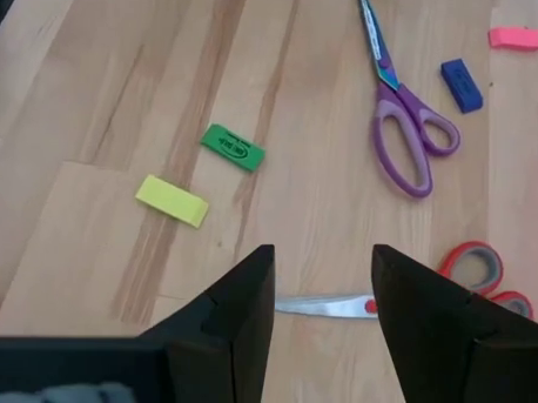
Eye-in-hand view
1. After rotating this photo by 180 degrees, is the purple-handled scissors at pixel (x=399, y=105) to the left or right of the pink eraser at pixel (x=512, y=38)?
right
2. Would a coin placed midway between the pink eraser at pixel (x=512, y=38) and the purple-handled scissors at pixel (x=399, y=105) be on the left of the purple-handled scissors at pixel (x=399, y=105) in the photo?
no
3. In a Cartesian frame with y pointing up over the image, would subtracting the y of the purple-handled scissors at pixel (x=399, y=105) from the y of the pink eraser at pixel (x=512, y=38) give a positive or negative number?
positive
